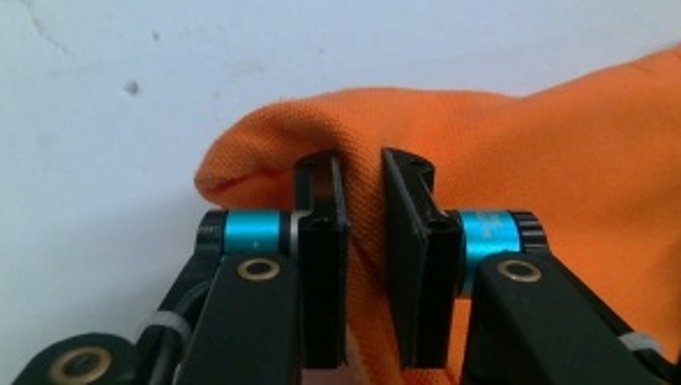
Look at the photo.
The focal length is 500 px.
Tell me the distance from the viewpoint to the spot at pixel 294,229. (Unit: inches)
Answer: 3.4 in
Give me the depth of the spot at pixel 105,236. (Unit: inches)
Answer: 5.6 in
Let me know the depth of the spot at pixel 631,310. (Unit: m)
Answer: 0.175 m
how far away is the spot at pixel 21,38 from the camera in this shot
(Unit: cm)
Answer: 18.0 cm
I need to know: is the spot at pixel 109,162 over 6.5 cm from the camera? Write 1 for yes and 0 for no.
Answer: 1
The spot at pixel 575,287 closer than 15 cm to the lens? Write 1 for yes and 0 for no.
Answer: 1
